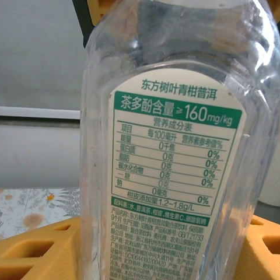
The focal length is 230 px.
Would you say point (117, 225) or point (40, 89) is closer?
point (117, 225)

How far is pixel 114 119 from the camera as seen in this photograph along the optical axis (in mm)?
60

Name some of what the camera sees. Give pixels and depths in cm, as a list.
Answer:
- green-and-cream label [175,146]: 5.9 cm

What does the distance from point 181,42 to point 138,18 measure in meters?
0.014

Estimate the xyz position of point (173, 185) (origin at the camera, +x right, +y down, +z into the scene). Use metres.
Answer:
(0.009, 0.012, 0.062)

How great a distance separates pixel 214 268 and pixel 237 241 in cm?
1.1

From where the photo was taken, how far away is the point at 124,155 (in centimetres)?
6.2

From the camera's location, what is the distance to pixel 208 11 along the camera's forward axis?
0.061m

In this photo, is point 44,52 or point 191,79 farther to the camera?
point 44,52

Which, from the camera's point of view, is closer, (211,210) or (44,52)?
(211,210)

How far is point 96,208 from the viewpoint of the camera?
0.072 metres

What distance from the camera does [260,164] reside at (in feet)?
0.207

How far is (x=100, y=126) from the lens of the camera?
0.065m

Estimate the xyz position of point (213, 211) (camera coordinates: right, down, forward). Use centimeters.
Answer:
(2.0, 2.0, 6.3)

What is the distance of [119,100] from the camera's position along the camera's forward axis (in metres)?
0.059

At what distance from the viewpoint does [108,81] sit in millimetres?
65

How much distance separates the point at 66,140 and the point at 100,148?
0.751 meters

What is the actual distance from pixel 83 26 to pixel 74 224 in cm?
8.4
